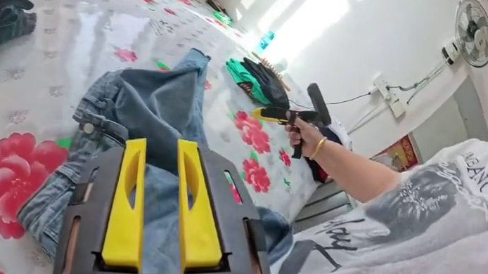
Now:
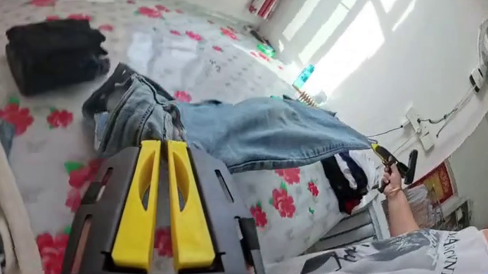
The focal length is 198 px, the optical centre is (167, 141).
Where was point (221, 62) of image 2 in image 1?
[174, 23]
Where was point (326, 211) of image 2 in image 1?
[301, 182]
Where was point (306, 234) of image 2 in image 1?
[285, 209]
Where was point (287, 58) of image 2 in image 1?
[245, 27]
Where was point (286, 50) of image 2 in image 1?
[244, 18]
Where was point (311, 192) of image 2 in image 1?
[283, 162]
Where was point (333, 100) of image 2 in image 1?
[295, 68]
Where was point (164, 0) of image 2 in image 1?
out of view
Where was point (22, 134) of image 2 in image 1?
out of view
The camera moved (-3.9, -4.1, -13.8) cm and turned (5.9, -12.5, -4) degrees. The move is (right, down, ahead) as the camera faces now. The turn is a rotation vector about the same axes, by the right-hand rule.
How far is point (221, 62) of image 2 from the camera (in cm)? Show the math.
In image 1: (174, 23)
Lens distortion: too large to triangulate
Depth by eye ≈ 113.0 cm
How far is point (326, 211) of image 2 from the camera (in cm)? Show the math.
In image 1: (301, 182)
Lens distortion: too large to triangulate
Depth by eye ≈ 71.4 cm
